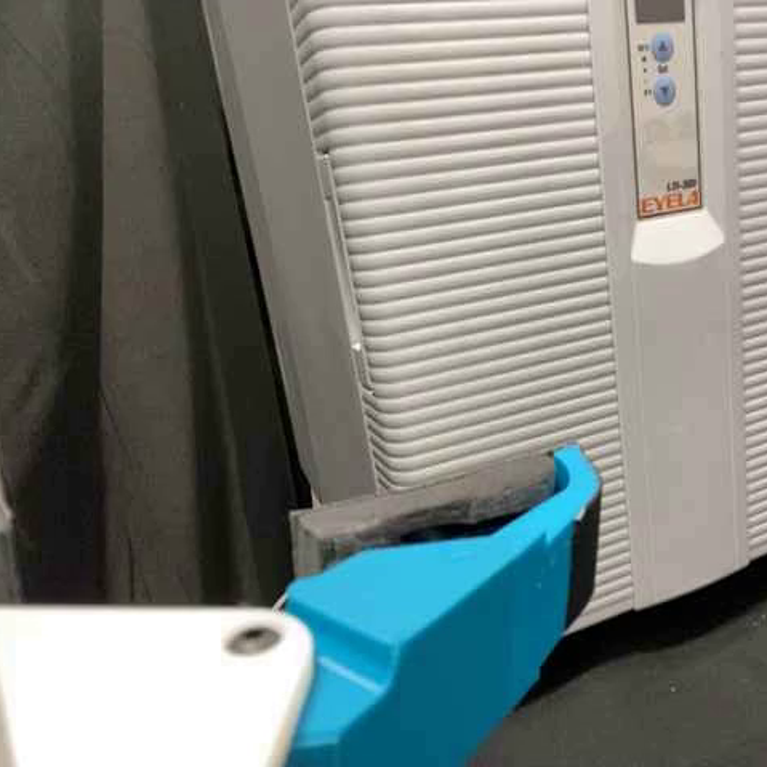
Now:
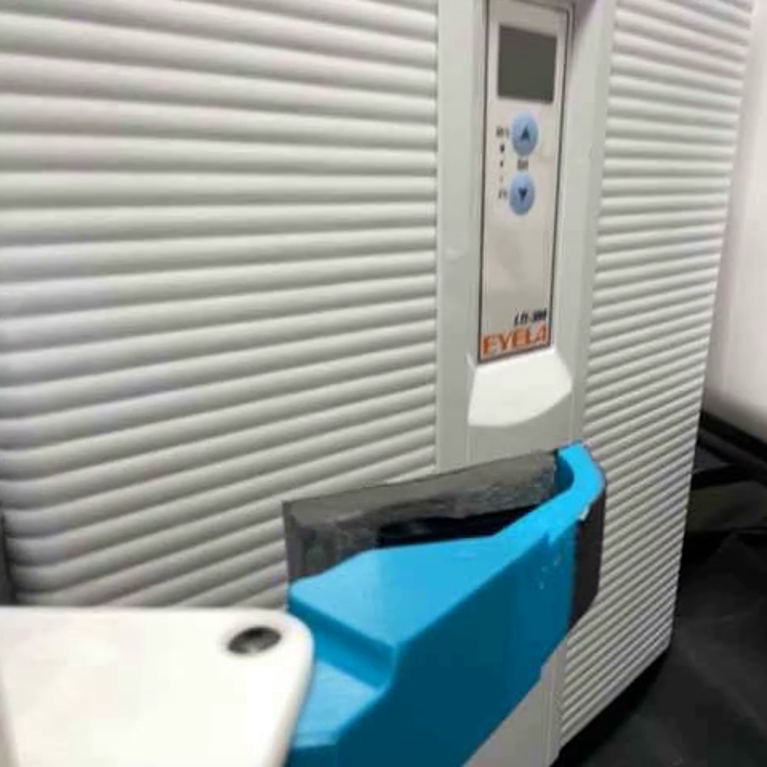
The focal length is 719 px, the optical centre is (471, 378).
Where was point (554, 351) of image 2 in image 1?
[706, 211]
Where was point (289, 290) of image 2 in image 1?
[496, 165]
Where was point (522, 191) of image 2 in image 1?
[664, 88]
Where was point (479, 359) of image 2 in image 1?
[639, 215]
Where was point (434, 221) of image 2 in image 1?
[594, 116]
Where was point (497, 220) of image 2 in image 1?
[644, 112]
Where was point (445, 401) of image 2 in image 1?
[613, 243]
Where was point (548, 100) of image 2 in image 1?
[680, 19]
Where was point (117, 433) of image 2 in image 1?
[406, 248]
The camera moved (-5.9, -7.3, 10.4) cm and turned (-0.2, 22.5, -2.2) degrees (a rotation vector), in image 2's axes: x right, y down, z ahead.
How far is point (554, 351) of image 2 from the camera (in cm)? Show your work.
In image 1: (706, 211)
Lens distortion: small
With the camera's turn undone = (706, 211) rotated by (0.2, -22.5, 2.2) degrees = (422, 220)
Disparity in x = 422 - 554 = -132 px
Pixels from centre = 422 - 471 = -49 px
Depth = (focal length · move right - pixels from centre · move ahead) / disparity = (719 · (-5.9) - (-49) · 10.4) / (-132) = (-4242.1 - (-509.6)) / (-132) = -3732.5 / (-132) = 28.3 cm
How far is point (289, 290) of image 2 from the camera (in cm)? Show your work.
In image 1: (496, 165)
Lens distortion: small
With the camera's turn undone = (496, 165) rotated by (0.2, -22.5, 2.2) degrees = (211, 144)
Disparity in y = 144 - 290 = -146 px
Pixels from centre = 144 - 378 = -234 px
Depth = (focal length · move down - pixels from centre · move ahead) / disparity = (719 · (-7.3) - (-234) · 10.4) / (-146) = (-5248.7 - (-2433.6)) / (-146) = -2815.1 / (-146) = 19.3 cm
